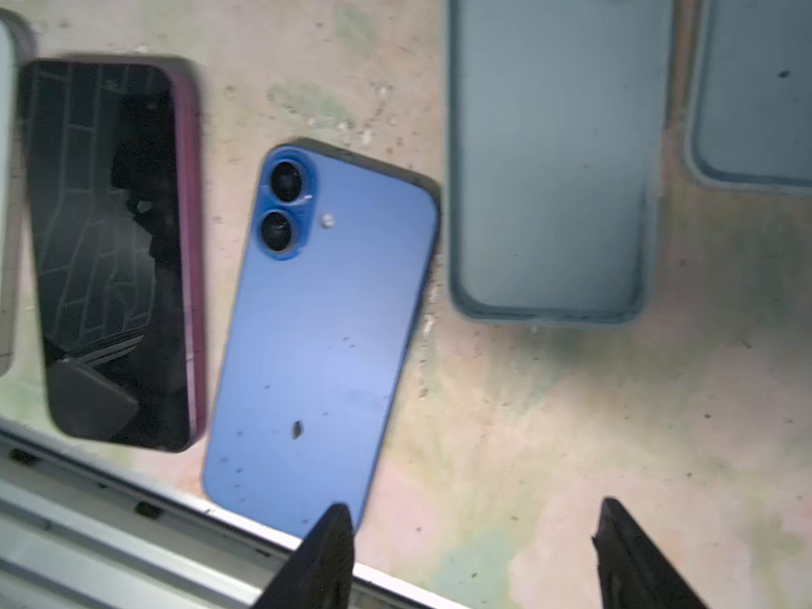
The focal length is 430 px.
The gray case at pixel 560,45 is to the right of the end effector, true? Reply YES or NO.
YES

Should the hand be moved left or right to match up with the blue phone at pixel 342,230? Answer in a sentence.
It's left for the blue phone.

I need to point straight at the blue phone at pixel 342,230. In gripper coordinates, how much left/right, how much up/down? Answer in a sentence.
Go 4.6 centimeters to the left and 3.0 centimeters up.

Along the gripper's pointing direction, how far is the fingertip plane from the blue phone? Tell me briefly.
Roughly 9.2 centimeters ahead of the tips.

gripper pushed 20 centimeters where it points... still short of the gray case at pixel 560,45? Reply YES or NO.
NO

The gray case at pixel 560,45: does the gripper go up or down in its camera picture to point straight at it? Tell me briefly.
Up from the camera's view.

